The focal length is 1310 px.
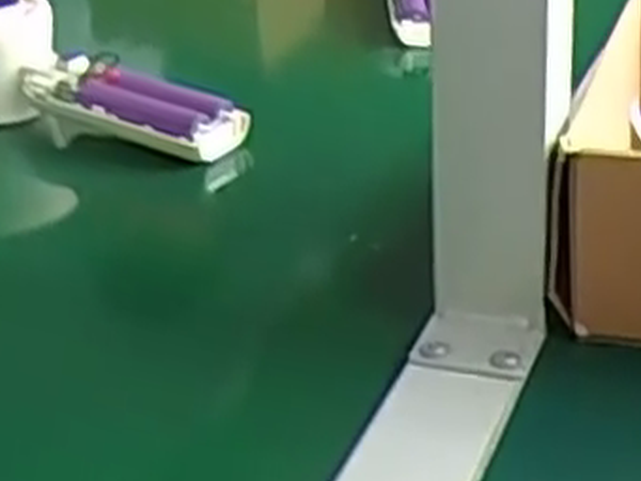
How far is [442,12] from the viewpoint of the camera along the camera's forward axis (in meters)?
0.425

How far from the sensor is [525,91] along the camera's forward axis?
0.433 m

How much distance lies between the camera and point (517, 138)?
43.7 centimetres

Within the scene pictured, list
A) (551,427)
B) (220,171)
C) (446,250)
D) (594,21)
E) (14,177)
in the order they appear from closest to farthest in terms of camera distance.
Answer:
(551,427)
(446,250)
(220,171)
(14,177)
(594,21)

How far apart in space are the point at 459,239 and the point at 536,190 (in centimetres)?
3.3

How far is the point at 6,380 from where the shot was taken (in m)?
0.775

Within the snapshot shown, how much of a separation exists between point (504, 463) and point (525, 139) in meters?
0.111

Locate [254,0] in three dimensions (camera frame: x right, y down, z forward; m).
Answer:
(-0.068, -0.254, 1.403)

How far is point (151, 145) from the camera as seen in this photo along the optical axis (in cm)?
62.5

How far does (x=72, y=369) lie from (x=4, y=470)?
74 millimetres

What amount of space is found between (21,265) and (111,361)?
0.087 m

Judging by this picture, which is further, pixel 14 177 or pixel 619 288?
pixel 14 177

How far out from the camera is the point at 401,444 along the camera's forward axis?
39.3 cm

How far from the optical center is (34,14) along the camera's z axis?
0.664 m

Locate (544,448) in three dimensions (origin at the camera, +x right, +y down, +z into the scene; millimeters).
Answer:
(69, 65, 401)

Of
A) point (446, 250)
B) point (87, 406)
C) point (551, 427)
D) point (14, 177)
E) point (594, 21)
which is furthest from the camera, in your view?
point (594, 21)

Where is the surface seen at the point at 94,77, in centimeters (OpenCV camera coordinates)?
(-10.5, -7.7, 64.0)

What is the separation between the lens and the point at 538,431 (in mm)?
405

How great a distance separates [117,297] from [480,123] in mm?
372

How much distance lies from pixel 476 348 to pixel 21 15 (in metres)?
0.327

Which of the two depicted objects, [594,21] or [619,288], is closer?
[619,288]

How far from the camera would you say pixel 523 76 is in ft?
1.413

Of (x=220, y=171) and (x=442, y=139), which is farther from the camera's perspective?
(x=220, y=171)
